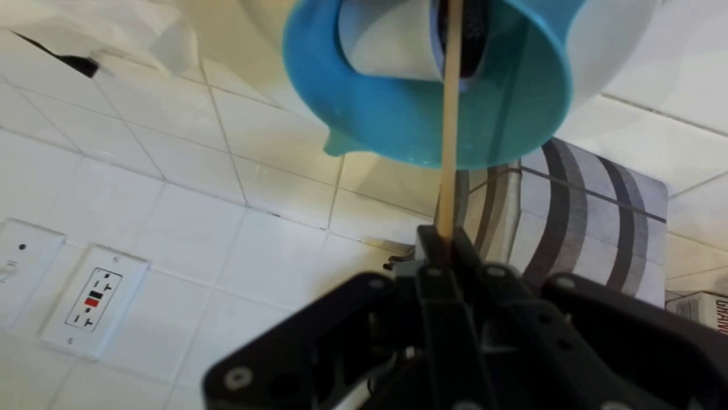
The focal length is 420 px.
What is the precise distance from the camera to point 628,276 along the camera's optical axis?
23.5 cm

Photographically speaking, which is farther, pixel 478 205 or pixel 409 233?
pixel 409 233

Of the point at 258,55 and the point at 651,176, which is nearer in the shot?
the point at 258,55

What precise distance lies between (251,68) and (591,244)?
219 mm

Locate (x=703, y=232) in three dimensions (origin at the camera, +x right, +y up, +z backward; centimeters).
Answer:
(24.9, -2.0, -30.8)

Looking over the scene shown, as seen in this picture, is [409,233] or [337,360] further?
[409,233]

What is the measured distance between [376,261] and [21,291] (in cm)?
41.0

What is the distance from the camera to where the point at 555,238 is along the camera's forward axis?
9.04 inches

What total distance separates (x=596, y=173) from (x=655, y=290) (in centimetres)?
7.4

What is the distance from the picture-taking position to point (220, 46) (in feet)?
0.768

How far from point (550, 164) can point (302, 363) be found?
0.205 m

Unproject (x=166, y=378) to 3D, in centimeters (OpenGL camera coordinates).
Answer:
(-22.0, -19.2, -46.2)

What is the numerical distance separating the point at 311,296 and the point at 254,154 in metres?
0.208

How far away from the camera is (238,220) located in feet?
1.780

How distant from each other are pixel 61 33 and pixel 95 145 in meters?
0.290

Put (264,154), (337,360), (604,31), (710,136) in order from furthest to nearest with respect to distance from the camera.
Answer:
(264,154), (710,136), (604,31), (337,360)

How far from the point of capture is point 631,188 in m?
0.256

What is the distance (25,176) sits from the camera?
52.2cm

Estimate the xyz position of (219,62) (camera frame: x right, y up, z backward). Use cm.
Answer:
(-9.8, 9.6, -27.9)

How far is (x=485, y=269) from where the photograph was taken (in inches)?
5.07

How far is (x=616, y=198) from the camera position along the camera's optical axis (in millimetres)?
250

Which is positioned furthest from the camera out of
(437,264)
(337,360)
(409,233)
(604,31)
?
(409,233)

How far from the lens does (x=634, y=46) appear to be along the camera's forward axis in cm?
17.8
